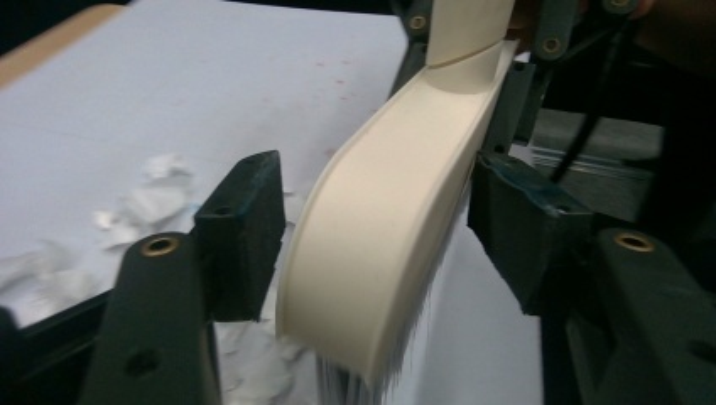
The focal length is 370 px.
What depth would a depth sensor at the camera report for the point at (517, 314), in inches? 8 inches
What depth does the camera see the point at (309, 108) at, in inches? 13 inches
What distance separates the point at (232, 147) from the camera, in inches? 12 inches
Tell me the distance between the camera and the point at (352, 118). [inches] 13 inches
